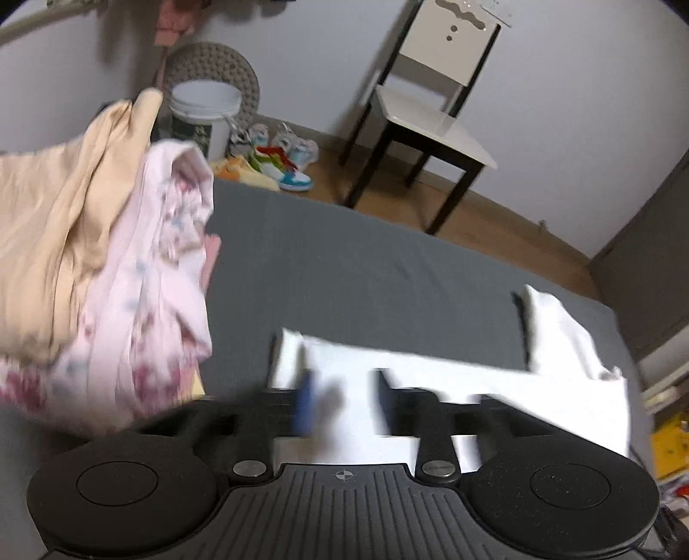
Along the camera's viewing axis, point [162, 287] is 13.0cm out.
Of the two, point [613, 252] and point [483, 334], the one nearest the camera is point [483, 334].
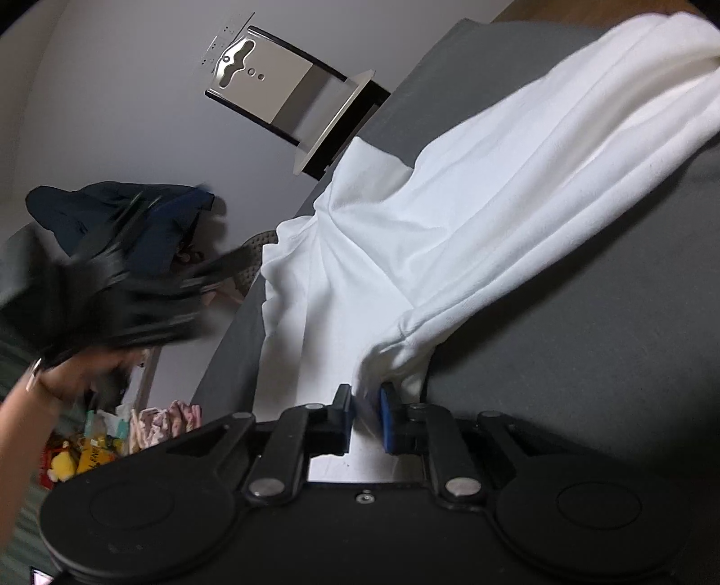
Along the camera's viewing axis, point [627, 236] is 9.3cm out.
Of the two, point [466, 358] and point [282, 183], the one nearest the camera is point [466, 358].
